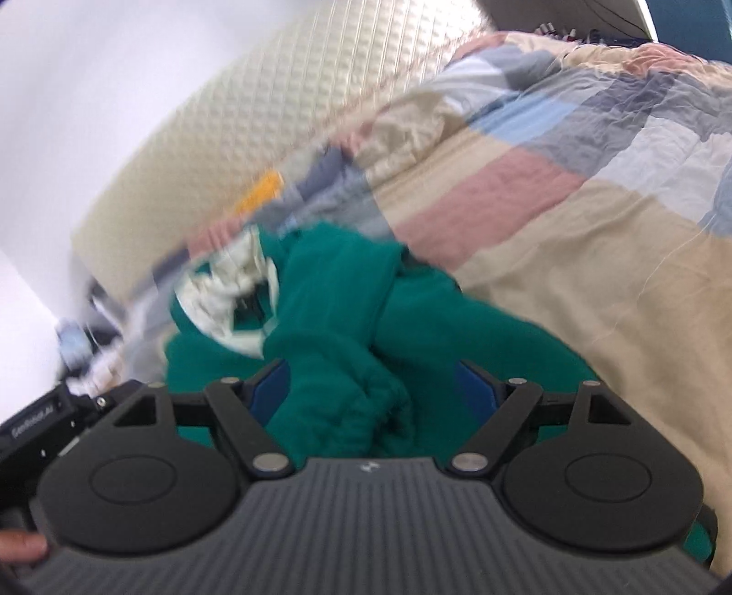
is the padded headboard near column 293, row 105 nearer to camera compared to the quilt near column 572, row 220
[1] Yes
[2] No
2
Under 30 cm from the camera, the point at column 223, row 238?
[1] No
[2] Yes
1
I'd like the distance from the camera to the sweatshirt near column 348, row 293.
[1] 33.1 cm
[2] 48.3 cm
1
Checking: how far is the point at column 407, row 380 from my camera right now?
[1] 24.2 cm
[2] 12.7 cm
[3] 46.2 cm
1
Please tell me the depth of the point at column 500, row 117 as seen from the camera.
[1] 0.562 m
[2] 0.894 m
1
